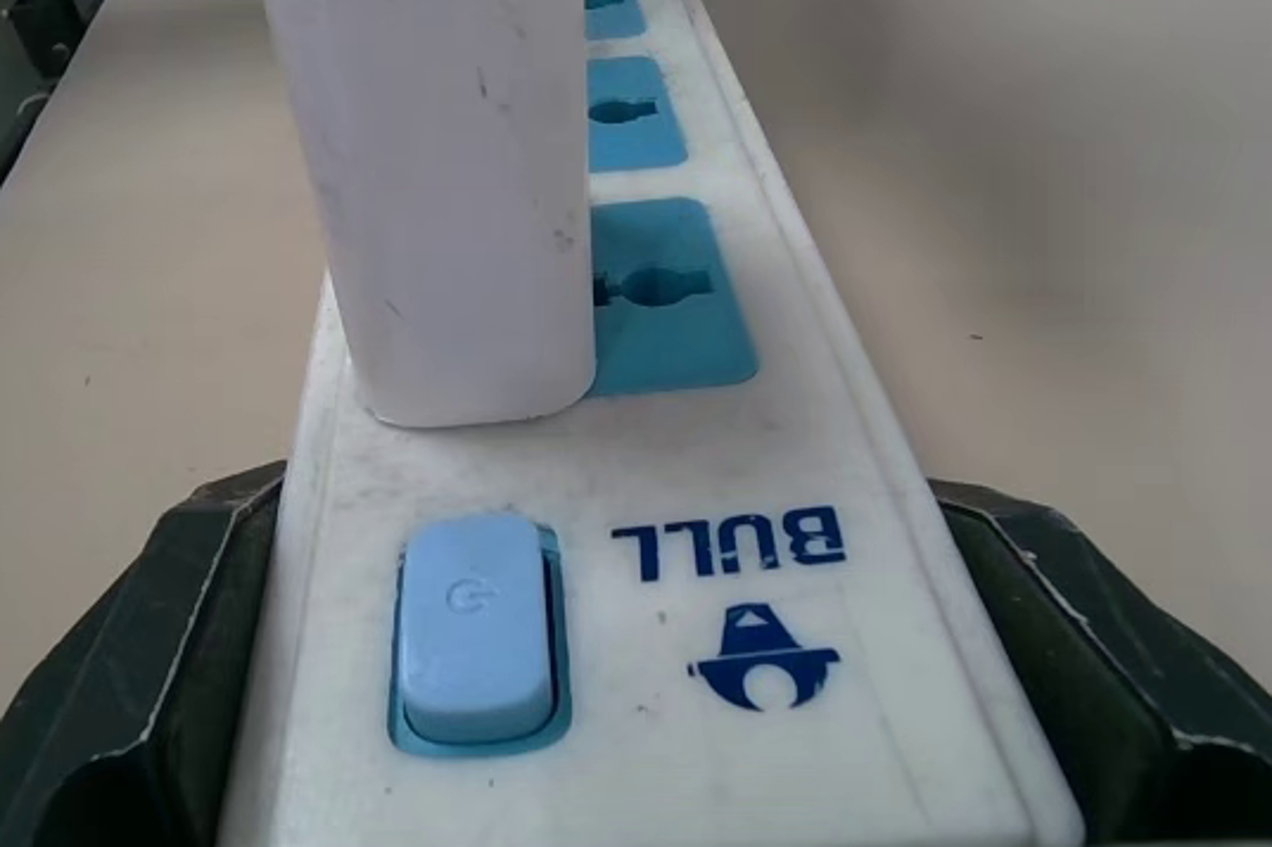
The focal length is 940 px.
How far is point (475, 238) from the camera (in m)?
0.074
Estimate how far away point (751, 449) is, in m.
0.080
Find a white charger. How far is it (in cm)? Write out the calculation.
Position in the image: (447, 148)
Edges: (300, 134), (587, 125)
Apparent size = √((587 − 300)² + (134 − 125)²) = 287 px
Actual size ≈ 2.2 cm
Depth = focal length × actual size / apparent size = 940 × 2.2 / 287 = 7.2 cm
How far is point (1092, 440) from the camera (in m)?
0.130
